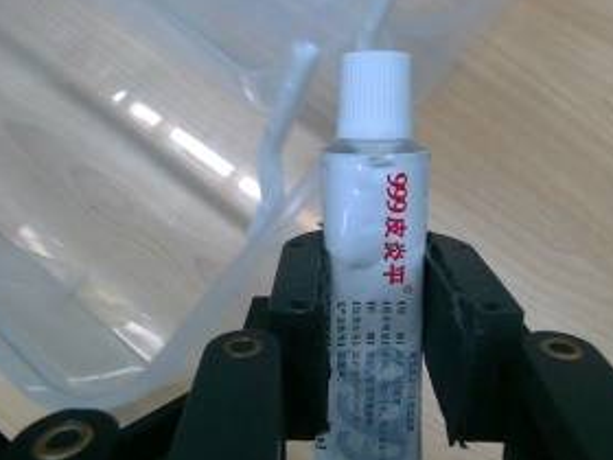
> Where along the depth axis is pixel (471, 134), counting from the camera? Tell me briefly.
Close to 286 millimetres.
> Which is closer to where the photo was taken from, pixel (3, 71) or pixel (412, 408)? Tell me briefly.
That would be pixel (412, 408).
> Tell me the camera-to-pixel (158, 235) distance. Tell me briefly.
282 millimetres or so.
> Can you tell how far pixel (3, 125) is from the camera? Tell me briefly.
Depth: 306 millimetres.
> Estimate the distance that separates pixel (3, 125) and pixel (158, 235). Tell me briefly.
The distance is about 125 millimetres.
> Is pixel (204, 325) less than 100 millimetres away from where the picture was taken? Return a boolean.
false
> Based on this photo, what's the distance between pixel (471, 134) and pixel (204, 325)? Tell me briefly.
Best guess: 193 millimetres.
